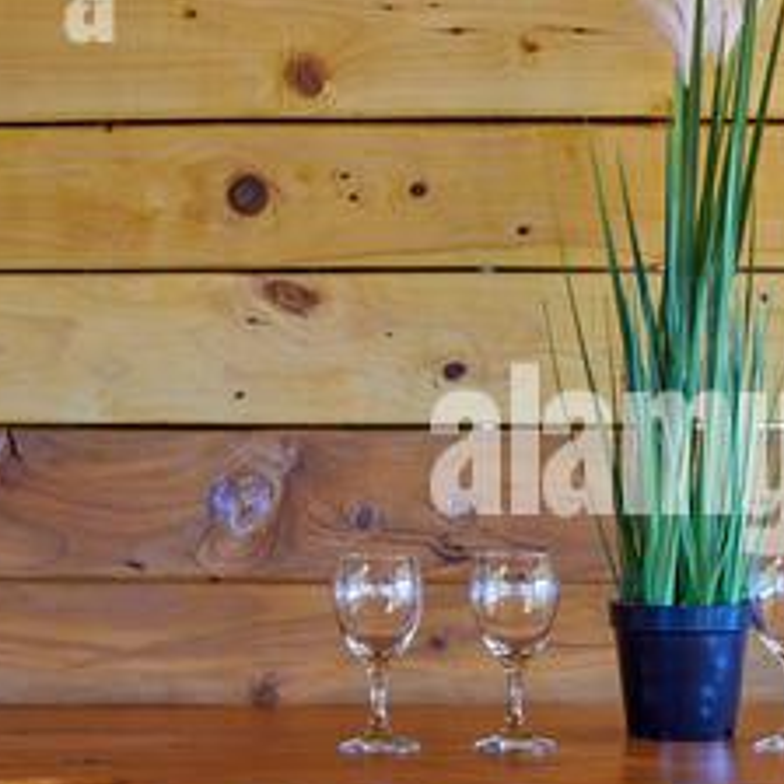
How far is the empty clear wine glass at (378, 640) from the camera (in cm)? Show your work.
Endpoints: (378, 551), (378, 755)
True size ≈ 14.9 cm
Apparent size = 755 − 551 = 204 px
Focal length ≈ 1590 px
Distance from the camera = focal length × true size / apparent size = 1590 × 14.9 / 204 = 116.1 cm
